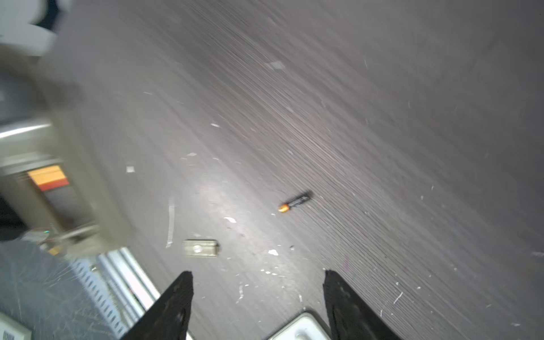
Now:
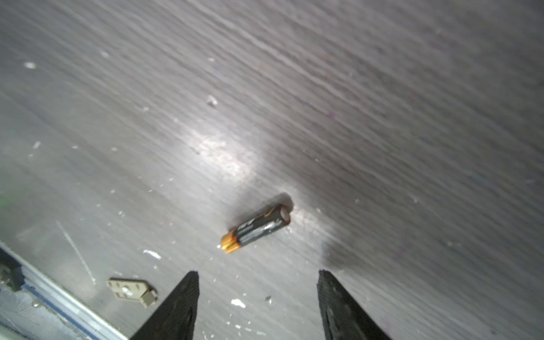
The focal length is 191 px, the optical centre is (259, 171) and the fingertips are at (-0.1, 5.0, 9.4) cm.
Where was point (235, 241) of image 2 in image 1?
[286, 206]
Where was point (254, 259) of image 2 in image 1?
[290, 221]
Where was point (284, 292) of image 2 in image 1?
[301, 242]
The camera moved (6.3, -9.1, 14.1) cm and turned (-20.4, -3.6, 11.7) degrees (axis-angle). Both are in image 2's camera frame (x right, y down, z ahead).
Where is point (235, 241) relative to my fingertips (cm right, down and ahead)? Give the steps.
In image 1: (286, 206)
Lens distortion: small
With the camera's turn undone = (286, 206) rotated by (20.4, 3.6, -11.7) degrees = (298, 130)
Disparity in y = 130 - 241 = -111 px
Pixels from centre = 130 - 171 = -41 px
Depth = (focal length × move down - pixels from centre × move ahead) / disparity = (191 × (-9.1) - (-41) × 14.1) / (-111) = (-1738.1 - (-578.1)) / (-111) = -1160 / (-111) = 10.5 cm
Right of the camera ≈ -1.3 cm
Down from the camera ≈ 3.6 cm
From the fingertips = (right, down, depth) - fingertips = (-1.3, 3.6, 10.5) - (-0.1, 5.0, 9.4) = (-1.2, -1.4, 1.1) cm
Between the fingers? no
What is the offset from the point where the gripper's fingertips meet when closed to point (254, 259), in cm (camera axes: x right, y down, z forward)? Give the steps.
In image 1: (290, 221)
Lens distortion: small
With the camera's turn undone = (290, 221) rotated by (20.4, 3.6, -11.7) degrees = (304, 144)
Disparity in y = 144 - 259 = -115 px
Pixels from centre = 144 - 171 = -27 px
Depth = (focal length × move down - pixels from centre × move ahead) / disparity = (191 × (-9.1) - (-27) × 14.1) / (-115) = (-1738.1 - (-380.7)) / (-115) = -1357.4 / (-115) = 11.8 cm
Right of the camera ≈ -0.3 cm
Down from the camera ≈ 5.1 cm
From the fingertips = (right, down, depth) - fingertips = (-0.3, 5.1, 11.8) - (-0.1, 5.0, 9.4) = (-0.2, 0.1, 2.4) cm
Between the fingers? no
